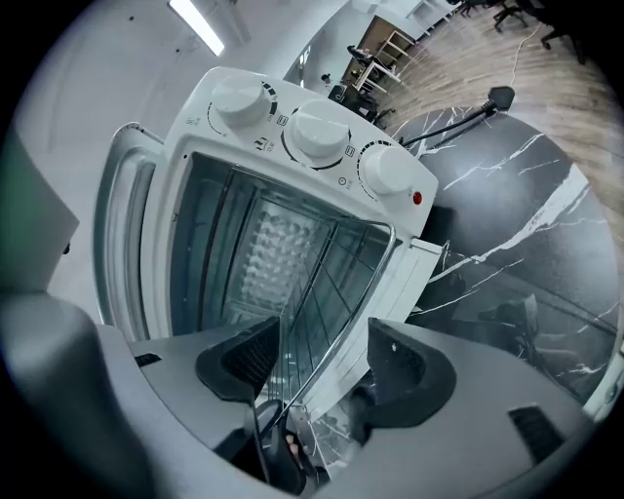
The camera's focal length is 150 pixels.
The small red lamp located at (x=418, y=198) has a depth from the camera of 0.121 m.
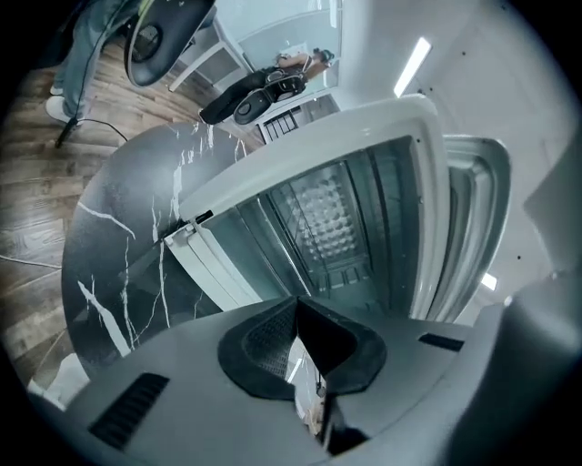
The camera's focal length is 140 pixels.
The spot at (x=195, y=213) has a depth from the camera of 0.116 m.
